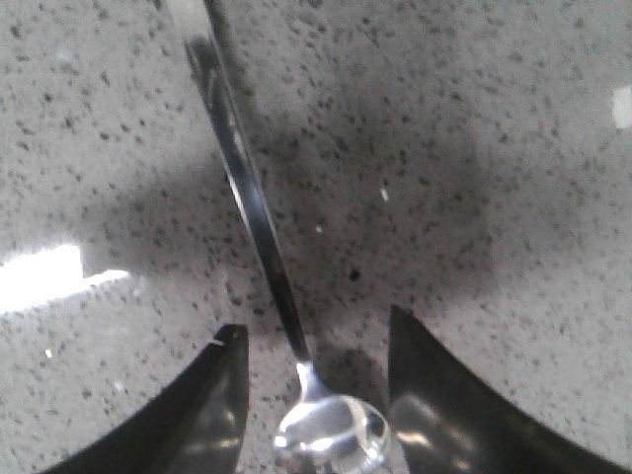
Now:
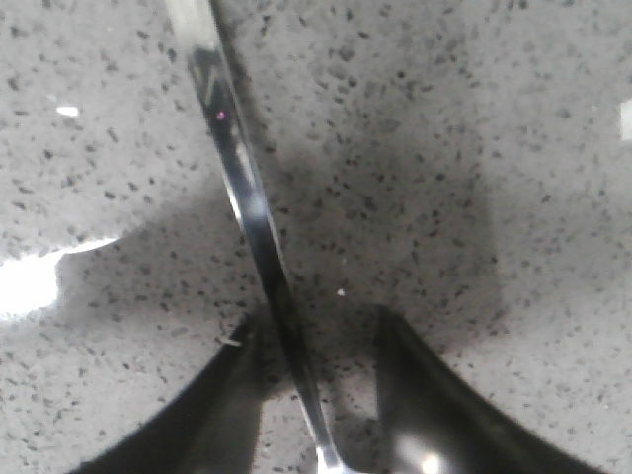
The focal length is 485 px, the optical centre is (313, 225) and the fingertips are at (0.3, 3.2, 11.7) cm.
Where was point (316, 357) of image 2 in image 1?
[298, 291]
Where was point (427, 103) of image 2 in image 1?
[390, 47]
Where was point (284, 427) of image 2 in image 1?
[270, 357]
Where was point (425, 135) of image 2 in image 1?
[390, 79]
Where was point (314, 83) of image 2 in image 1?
[287, 29]
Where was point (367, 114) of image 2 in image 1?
[337, 58]
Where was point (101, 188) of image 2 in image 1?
[96, 129]
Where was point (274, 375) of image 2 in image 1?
[259, 308]
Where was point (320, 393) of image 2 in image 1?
[302, 325]
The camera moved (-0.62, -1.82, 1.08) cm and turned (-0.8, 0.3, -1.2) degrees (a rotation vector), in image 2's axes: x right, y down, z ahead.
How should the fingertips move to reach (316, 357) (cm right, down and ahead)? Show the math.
Same point in image 1: (298, 291)
Lens distortion: small
Corrected for the turn = (298, 291) rotated by (0.8, -0.3, 1.2) degrees = (294, 284)
Shift in y = 284 - 357 = -73 px
Pixels from centre = 284 - 225 = 59 px
Depth = (focal length · move down - pixels from centre · move ahead) / shift = (485 · (-1.82) - 59 · 1.08) / (-73) = (-882.7 - 63.72) / (-73) = -946.42 / (-73) = 13.0 cm
Right of the camera = (x - centre x) · depth / focal length = (316 - 313) · 13.0 / 485 = 0.1 cm
Down from the camera = (y - centre y) · depth / focal length = (357 - 225) · 13.0 / 485 = 3.5 cm
From the fingertips = (right, down, depth) - fingertips = (0.1, 3.5, 13.0) - (0.3, 3.2, 11.7) = (-0.2, 0.3, 1.3) cm
If I closed now, would that point be between the fingertips? maybe
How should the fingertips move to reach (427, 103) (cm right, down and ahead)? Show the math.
Same point in image 1: (390, 47)
Lens distortion: small
Corrected for the turn = (390, 47) rotated by (0.8, -0.3, 1.2) degrees = (392, 41)
Shift in y = 41 - 103 = -62 px
Pixels from centre = 41 - 225 = -184 px
Depth = (focal length · move down - pixels from centre · move ahead) / shift = (485 · (-1.82) - (-184) · 1.08) / (-62) = (-882.7 - (-198.72)) / (-62) = -683.98 / (-62) = 11.0 cm
Right of the camera = (x - centre x) · depth / focal length = (427 - 313) · 11.0 / 485 = 2.6 cm
Down from the camera = (y - centre y) · depth / focal length = (103 - 225) · 11.0 / 485 = -2.8 cm
From the fingertips = (right, down, depth) - fingertips = (2.6, -2.8, 11.0) - (0.3, 3.2, 11.7) = (2.3, -6.0, -0.7) cm
If I closed now, would that point be between the fingertips? no
